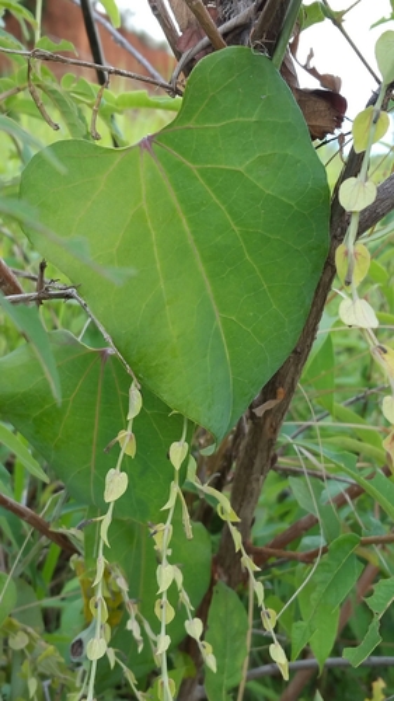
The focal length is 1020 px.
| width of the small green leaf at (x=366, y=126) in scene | 0.5 inches |
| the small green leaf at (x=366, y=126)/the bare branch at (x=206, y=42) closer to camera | the small green leaf |
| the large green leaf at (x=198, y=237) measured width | 3.9 inches |
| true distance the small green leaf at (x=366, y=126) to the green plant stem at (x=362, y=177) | 0.6 inches |
